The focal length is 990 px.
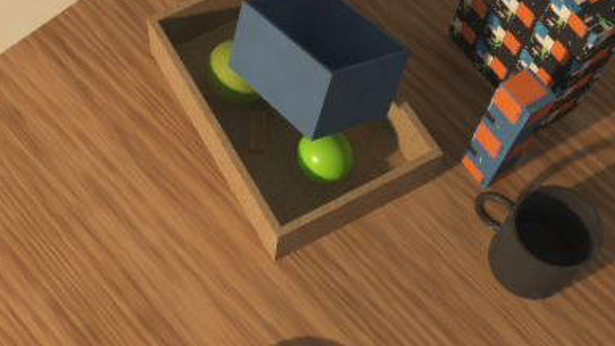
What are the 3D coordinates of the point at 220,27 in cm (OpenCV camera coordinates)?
(-10.5, -17.6, 118.4)

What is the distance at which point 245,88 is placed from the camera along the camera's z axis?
1.090 meters

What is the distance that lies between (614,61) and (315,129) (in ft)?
1.395

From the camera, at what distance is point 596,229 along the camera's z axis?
1.018m

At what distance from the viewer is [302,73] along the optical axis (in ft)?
3.215

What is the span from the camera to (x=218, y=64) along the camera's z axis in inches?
42.80

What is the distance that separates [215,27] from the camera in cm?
118.1

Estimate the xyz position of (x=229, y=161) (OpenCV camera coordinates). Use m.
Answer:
(-0.083, -0.013, 1.044)

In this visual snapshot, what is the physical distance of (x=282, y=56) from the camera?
99.6 cm

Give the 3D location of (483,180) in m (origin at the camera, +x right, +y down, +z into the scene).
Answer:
(0.194, 0.007, 1.114)

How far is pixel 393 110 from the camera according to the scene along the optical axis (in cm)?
109.9

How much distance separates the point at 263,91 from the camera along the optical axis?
3.396 ft

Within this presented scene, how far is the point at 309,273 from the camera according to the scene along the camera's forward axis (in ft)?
3.508
